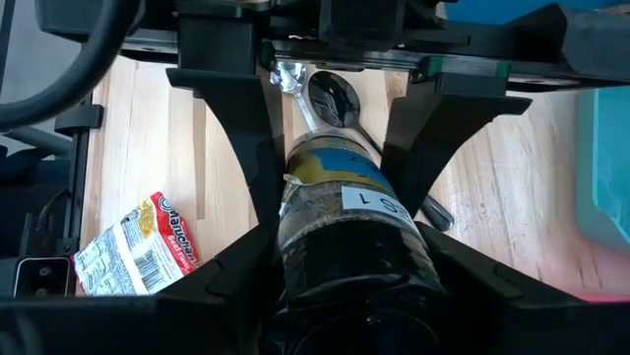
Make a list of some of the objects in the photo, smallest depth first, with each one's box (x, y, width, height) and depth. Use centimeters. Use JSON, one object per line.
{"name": "teal plastic bin", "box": [577, 87, 53, 163], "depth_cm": 24.1}
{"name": "black plastic spoon", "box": [308, 71, 147, 161], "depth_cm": 27.5}

